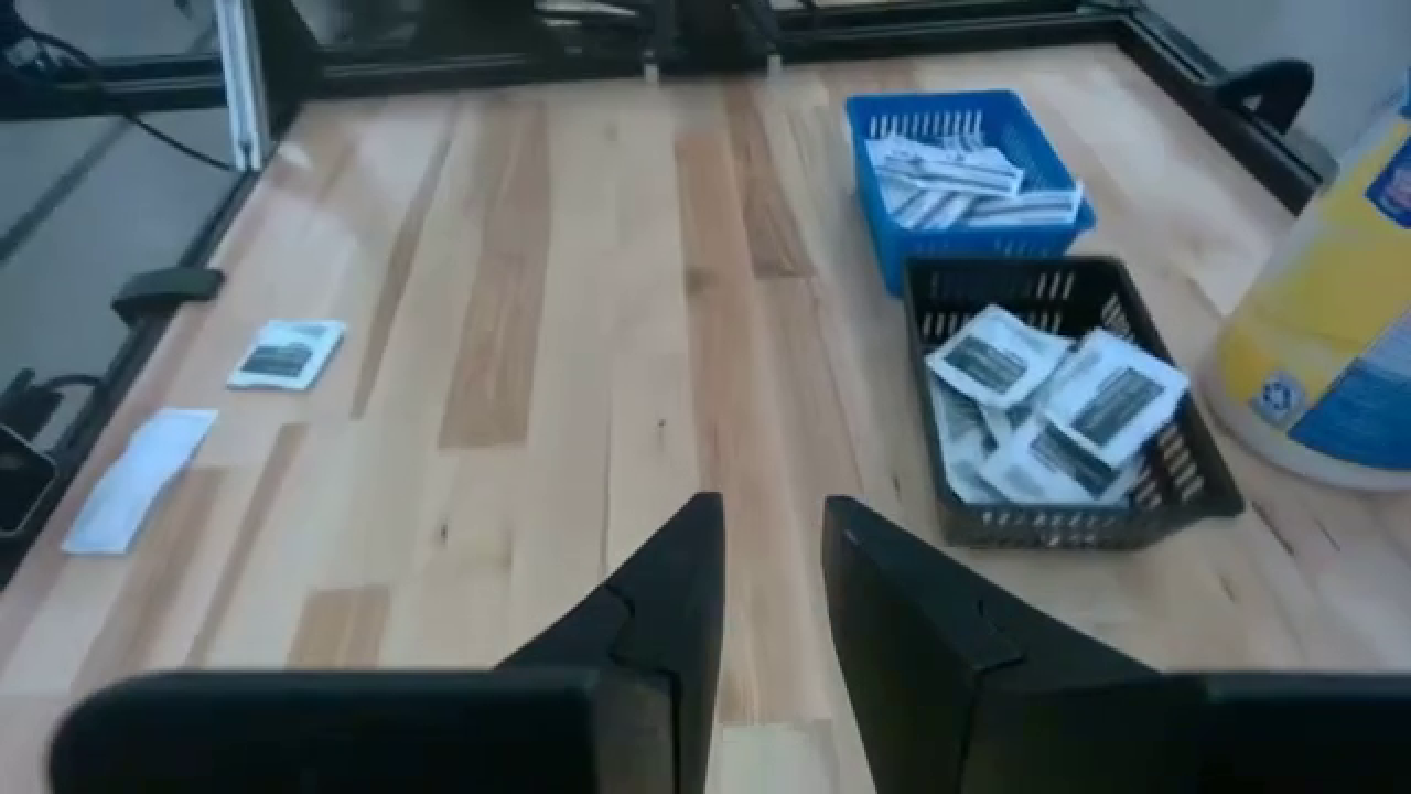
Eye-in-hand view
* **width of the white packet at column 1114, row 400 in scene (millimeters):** 47
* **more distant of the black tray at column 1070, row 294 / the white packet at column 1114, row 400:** black tray
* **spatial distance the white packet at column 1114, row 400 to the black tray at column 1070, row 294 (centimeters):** 7.8
